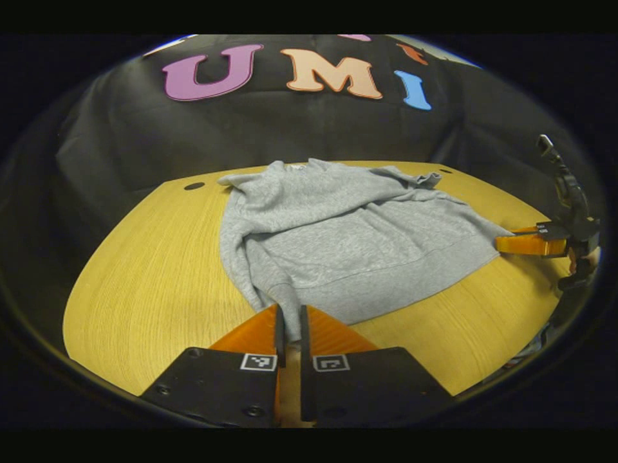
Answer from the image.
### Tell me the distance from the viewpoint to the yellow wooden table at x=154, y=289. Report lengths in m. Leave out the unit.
0.16

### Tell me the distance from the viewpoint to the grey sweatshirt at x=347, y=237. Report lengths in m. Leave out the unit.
0.24

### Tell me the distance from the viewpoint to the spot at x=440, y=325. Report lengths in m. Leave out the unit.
0.13

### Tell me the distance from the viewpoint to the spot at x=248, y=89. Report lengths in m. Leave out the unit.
0.49

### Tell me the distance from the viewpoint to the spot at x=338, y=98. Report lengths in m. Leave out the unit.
0.57

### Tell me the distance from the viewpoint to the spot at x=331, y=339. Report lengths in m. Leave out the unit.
0.09

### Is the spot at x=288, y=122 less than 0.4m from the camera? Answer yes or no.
no

